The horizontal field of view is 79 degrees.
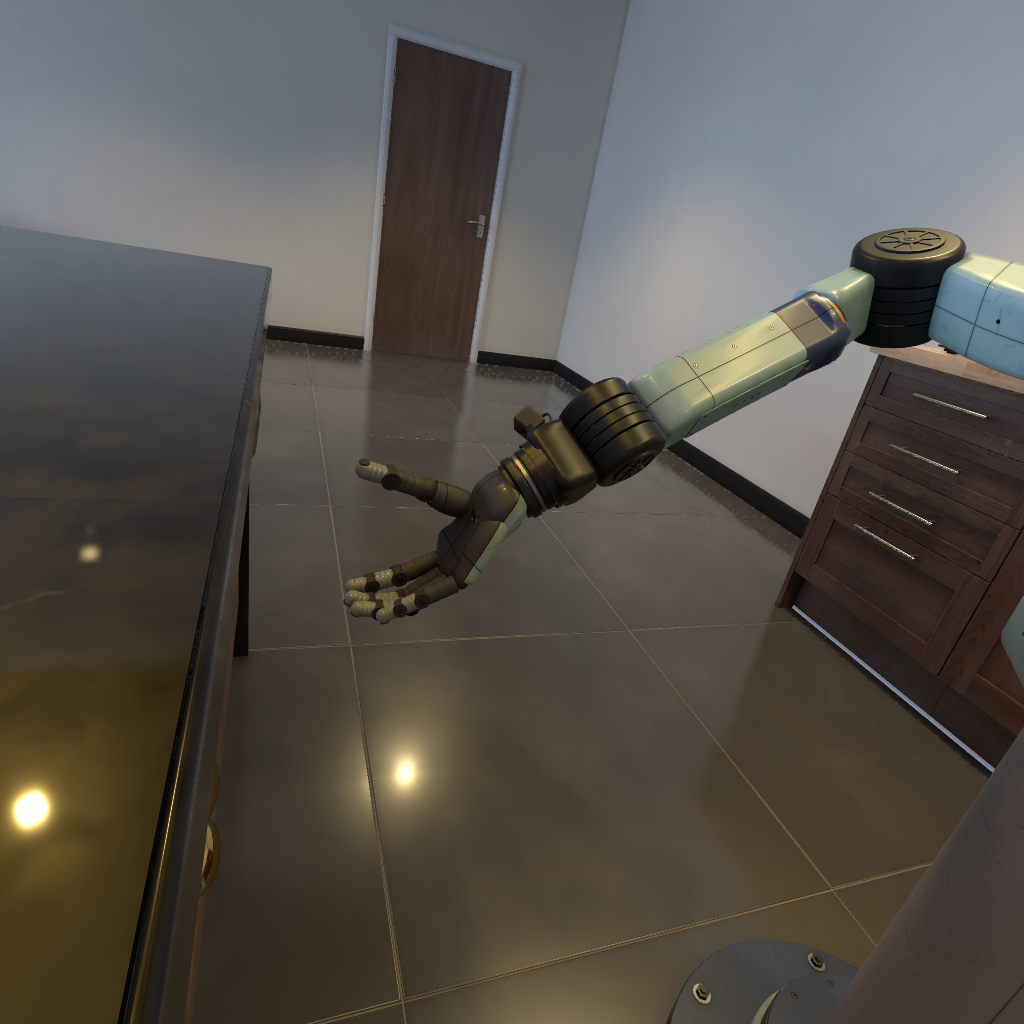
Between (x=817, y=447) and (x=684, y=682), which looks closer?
(x=684, y=682)

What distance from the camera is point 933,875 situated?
63.3 centimetres

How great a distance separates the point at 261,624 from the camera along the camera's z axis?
1549 mm

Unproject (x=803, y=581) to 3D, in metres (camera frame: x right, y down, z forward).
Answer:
(0.991, 0.236, 2.097)

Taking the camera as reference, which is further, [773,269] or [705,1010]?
[773,269]

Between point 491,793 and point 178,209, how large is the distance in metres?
4.282

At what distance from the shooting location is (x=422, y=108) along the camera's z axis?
4147 millimetres

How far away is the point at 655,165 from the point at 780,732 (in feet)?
11.958

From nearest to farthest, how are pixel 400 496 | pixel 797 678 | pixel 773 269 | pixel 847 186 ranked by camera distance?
pixel 797 678
pixel 400 496
pixel 847 186
pixel 773 269

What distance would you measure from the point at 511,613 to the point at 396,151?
12.299ft

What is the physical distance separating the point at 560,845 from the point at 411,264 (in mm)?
4288

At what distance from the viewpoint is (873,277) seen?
24.58 inches

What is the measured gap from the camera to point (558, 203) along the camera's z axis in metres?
4.690

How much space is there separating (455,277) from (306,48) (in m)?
1.629

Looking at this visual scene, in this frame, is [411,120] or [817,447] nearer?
[817,447]

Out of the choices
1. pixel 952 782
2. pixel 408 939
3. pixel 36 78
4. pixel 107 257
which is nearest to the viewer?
pixel 107 257

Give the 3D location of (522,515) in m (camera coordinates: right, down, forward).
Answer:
(0.009, 0.003, 0.527)

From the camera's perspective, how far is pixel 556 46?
4.230 metres

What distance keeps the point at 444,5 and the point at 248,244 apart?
197.8cm

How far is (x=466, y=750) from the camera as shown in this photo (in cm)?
129.6

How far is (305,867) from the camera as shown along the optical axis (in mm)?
1009

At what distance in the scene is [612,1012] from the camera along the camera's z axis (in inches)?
35.31

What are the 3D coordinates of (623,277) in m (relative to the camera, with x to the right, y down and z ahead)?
(0.768, -1.615, 4.248)
